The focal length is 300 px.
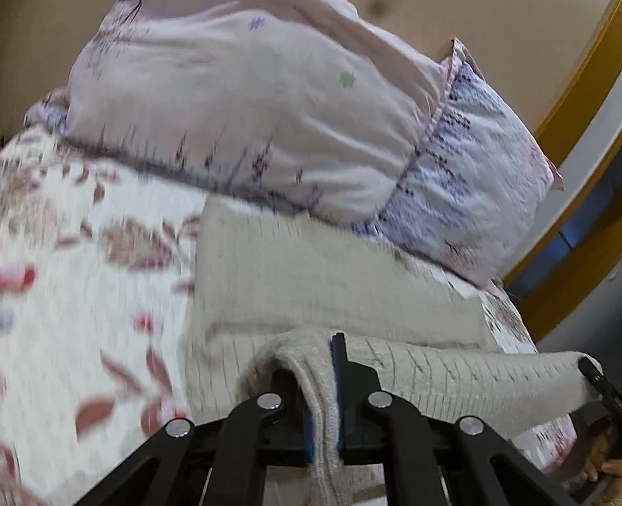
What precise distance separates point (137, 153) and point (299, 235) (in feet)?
0.82

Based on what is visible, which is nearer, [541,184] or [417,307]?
[417,307]

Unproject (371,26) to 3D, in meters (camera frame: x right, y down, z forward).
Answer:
(0.080, -0.321, 0.320)

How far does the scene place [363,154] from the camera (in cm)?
41.3

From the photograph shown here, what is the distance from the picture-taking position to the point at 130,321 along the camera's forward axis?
0.20 meters

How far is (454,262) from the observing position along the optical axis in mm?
608

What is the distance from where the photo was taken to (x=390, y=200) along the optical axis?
1.731ft

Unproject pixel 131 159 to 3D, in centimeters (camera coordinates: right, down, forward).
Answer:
(-24.0, -12.9, 33.2)

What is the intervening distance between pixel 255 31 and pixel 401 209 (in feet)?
1.27

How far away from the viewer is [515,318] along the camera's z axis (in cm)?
68.0

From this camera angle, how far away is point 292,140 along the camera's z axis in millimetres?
359

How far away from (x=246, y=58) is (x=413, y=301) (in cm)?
40.3

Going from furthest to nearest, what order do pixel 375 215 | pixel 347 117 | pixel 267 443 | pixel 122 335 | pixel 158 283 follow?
pixel 375 215
pixel 347 117
pixel 158 283
pixel 122 335
pixel 267 443

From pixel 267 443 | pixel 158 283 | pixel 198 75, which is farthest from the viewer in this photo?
pixel 198 75

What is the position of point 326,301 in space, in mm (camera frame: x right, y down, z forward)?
(17, 54, 324)

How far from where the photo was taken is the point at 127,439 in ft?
0.43

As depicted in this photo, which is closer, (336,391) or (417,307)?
(336,391)

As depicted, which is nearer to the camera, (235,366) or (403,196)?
(235,366)

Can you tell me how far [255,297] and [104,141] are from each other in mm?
295

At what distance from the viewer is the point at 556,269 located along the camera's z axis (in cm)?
146.7

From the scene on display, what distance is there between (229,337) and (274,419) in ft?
0.54

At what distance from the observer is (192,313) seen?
229 millimetres

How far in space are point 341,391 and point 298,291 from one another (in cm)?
23.3
